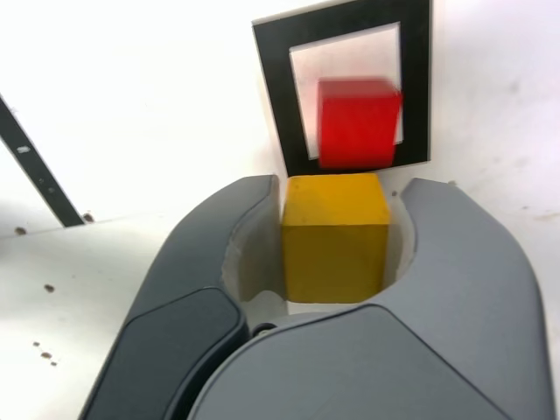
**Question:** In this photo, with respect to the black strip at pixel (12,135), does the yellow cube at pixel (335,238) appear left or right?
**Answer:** right

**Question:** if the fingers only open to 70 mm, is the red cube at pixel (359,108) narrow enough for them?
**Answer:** yes

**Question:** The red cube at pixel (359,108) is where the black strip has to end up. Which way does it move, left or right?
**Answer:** right

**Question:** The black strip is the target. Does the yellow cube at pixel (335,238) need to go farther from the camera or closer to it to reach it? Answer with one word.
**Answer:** farther

